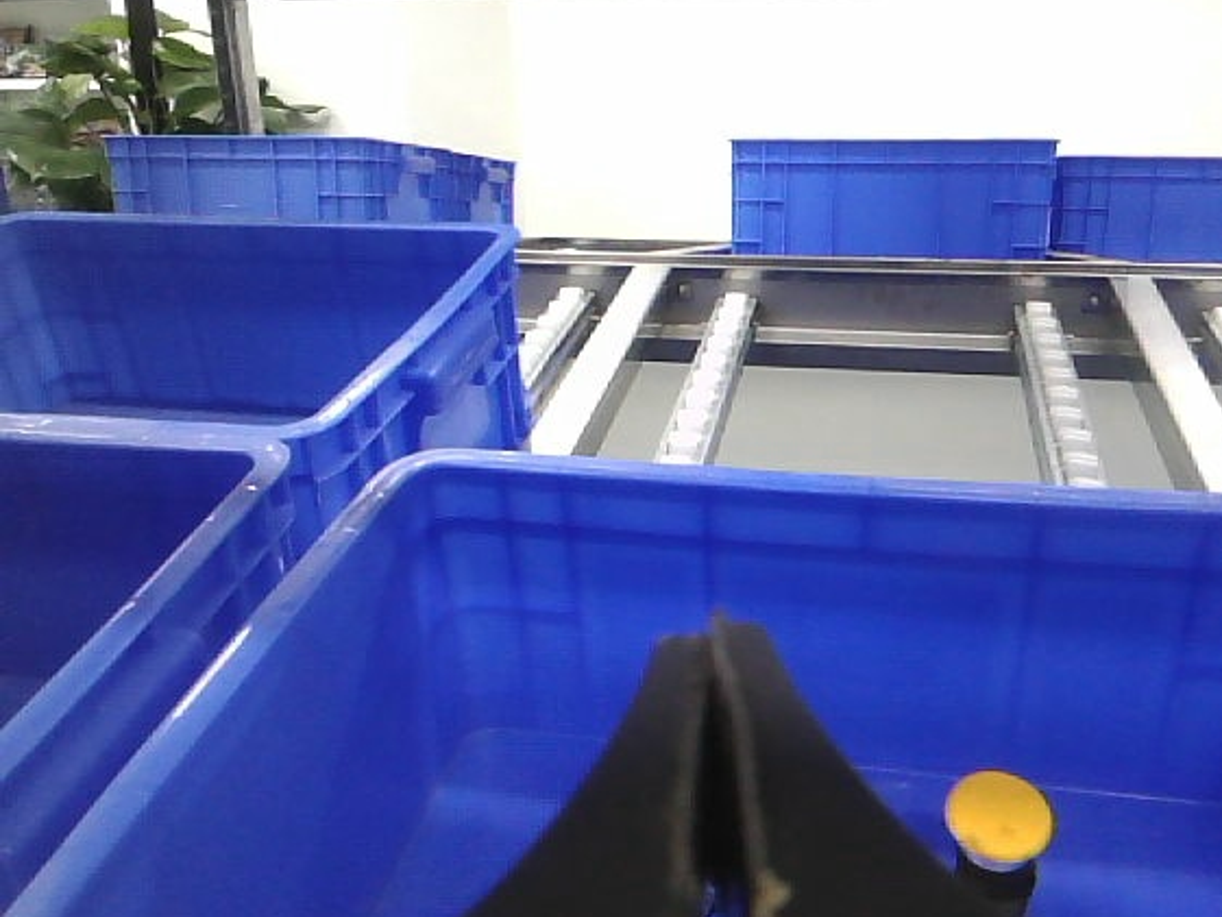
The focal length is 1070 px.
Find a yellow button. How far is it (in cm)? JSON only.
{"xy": [998, 817], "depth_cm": 40.6}
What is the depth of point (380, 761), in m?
0.465
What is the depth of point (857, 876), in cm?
7.0
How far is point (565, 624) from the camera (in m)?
0.515
